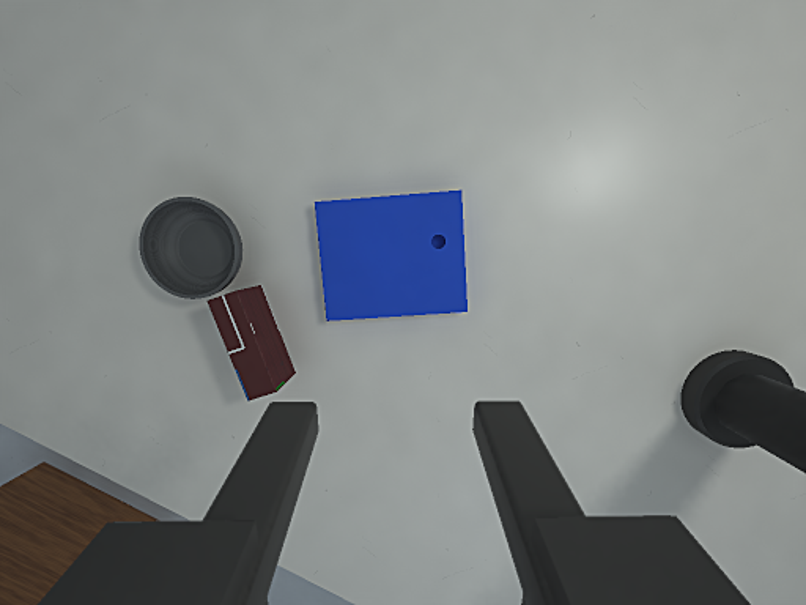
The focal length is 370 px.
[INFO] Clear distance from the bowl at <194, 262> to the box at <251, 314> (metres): 0.005
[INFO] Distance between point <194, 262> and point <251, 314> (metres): 0.090
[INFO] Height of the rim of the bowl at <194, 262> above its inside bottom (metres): 0.025
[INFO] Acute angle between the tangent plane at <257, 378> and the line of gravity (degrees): 90
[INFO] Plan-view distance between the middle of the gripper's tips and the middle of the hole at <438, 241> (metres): 0.058
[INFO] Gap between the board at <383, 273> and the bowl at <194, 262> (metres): 0.068
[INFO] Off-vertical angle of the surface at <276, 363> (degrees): 0
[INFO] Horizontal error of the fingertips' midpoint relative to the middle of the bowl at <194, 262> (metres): 0.200
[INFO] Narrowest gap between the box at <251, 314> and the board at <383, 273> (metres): 0.052
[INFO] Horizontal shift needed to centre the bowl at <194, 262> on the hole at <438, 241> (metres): 0.220
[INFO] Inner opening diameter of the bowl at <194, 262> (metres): 0.082
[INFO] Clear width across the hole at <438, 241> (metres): 0.013
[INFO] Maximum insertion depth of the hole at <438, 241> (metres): 0.010
